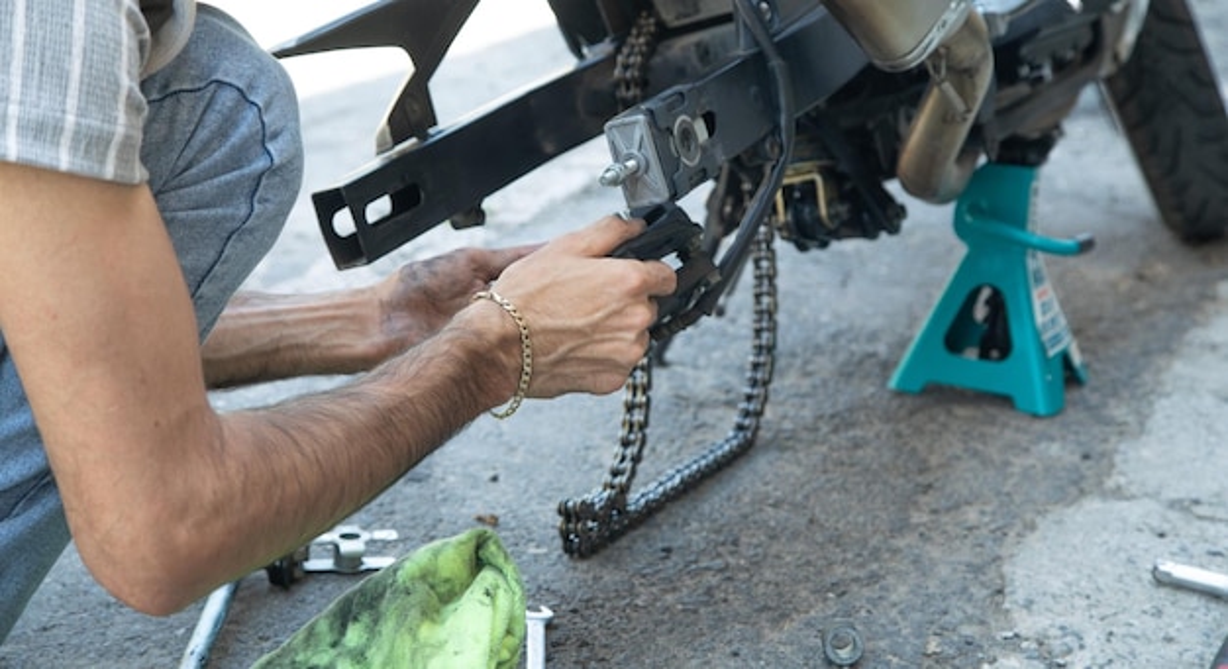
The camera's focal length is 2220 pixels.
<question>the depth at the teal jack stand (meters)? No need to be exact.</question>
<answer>about 2.7 m</answer>
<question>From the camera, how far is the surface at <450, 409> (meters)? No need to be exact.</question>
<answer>about 1.9 m</answer>
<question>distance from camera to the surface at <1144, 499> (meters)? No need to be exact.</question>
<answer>about 2.4 m</answer>
